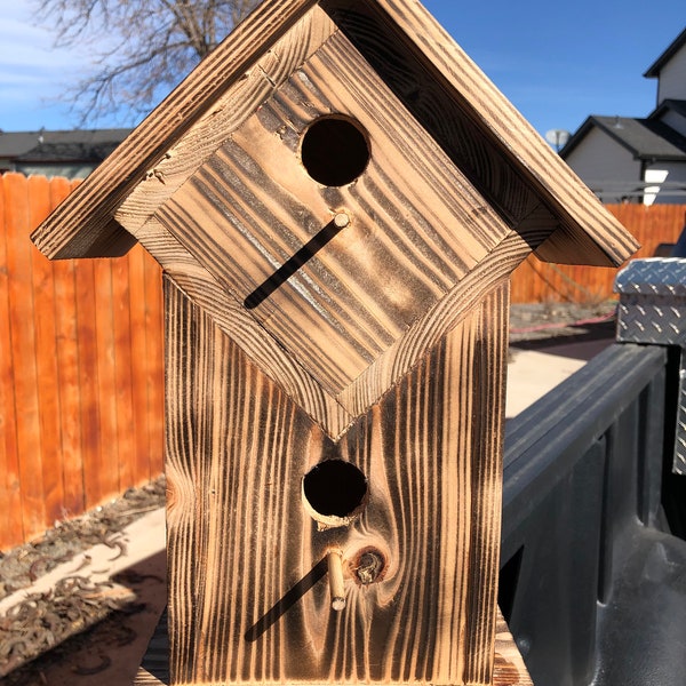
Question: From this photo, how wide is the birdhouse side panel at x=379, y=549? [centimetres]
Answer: 17.3 centimeters

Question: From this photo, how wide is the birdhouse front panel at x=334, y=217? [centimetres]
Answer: 14.0 centimeters

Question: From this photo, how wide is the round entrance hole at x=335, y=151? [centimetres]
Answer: 4.1 centimeters

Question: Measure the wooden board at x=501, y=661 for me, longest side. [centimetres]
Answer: 20.5 centimeters

